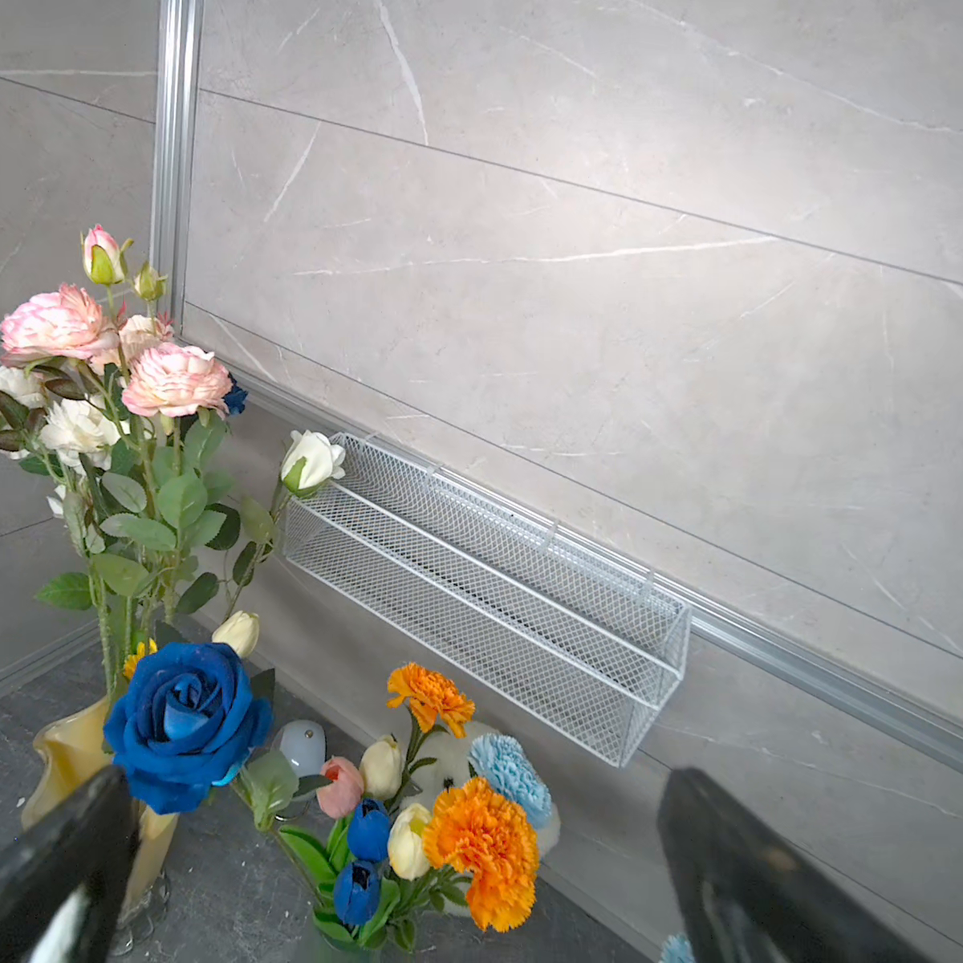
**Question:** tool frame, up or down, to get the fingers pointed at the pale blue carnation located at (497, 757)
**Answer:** down

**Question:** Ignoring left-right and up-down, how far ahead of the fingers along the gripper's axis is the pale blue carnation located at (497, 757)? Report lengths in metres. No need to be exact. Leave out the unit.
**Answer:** 0.22

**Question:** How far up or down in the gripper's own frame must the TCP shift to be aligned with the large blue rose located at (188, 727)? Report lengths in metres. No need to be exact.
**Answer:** down: 0.11

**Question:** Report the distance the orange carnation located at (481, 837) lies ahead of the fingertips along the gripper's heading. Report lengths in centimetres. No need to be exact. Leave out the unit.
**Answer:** 14

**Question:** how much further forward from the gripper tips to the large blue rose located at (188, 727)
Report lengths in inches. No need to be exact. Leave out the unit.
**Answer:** 4

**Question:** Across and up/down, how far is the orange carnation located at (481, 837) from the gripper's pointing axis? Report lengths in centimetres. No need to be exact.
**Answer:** right: 4; down: 24

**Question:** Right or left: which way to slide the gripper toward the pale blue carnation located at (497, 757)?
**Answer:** right

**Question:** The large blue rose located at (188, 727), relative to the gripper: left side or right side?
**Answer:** left

